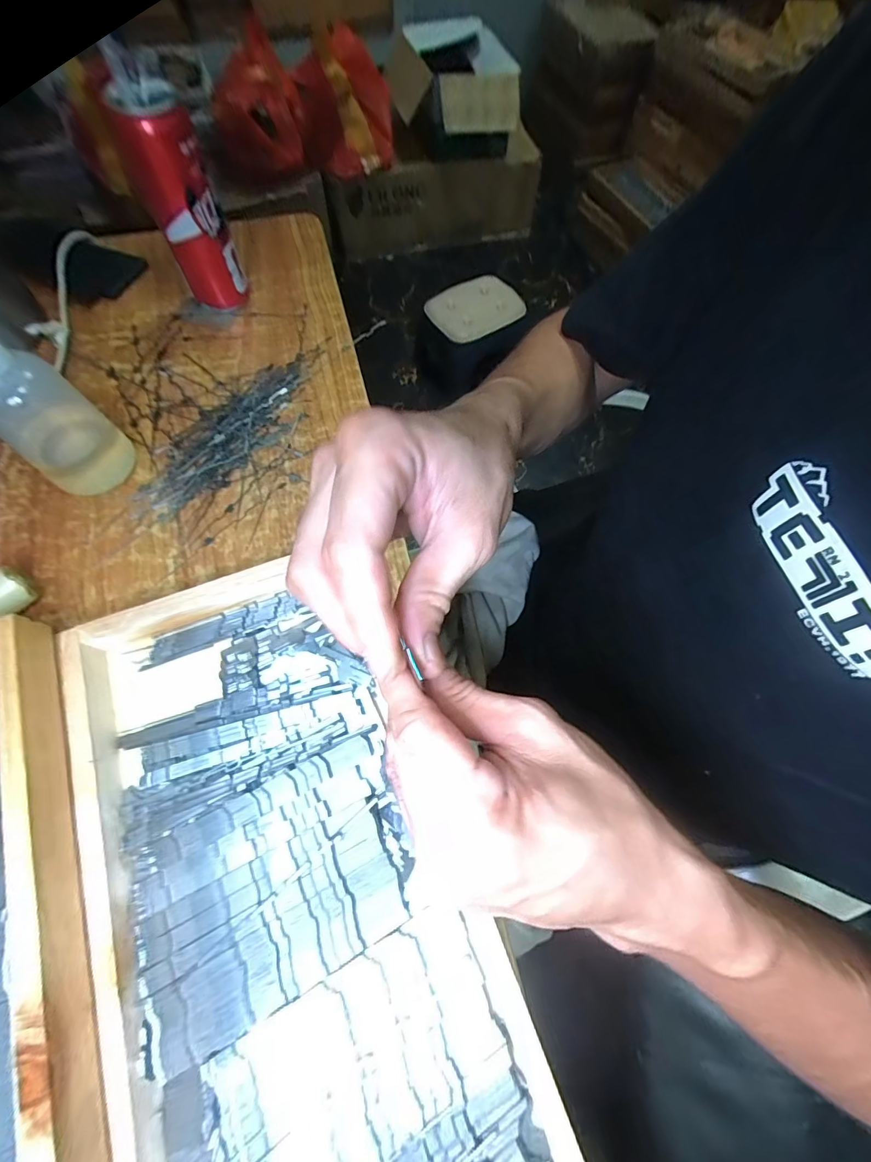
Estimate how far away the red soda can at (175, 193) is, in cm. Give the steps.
Endpoints: (135, 82), (226, 311)
Physical span ≈ 21.5 cm
Span in the image = √((226 − 135)² + (311 − 82)²) = 246 px
Focal length ≈ 430 px
Depth = focal length × physical span / span in the image = 430 × 21.5 / 246 = 37.6 cm
